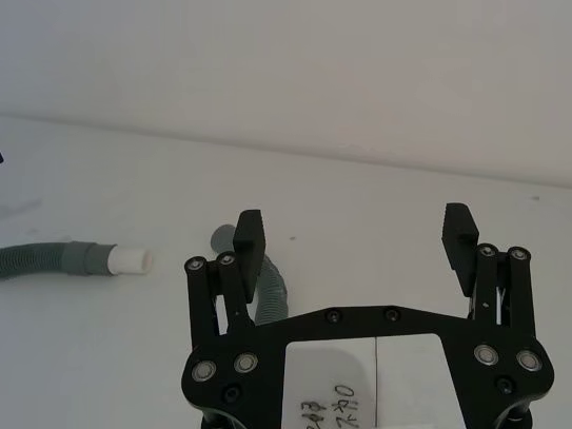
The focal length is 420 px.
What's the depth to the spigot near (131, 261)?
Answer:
Looks like 33.9cm.
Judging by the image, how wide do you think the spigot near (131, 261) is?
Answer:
roughly 2.3cm
